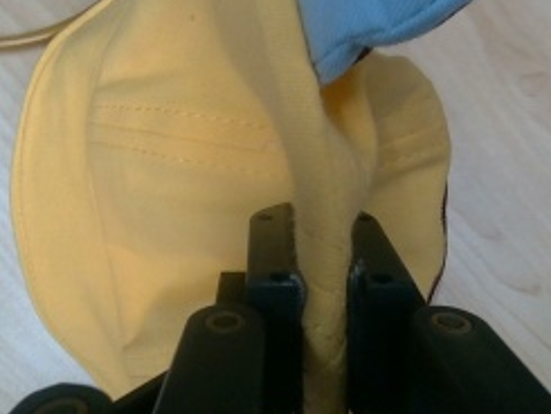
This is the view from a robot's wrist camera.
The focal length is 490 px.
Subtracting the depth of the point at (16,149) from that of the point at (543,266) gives 2.2 inches.
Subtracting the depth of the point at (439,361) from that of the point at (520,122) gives 6.7 inches.
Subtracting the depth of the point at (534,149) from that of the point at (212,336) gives -6.6 inches.
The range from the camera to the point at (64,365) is 7.9 inches.
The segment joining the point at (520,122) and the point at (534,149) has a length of 0.6 inches.
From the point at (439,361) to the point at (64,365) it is 7.1 inches.
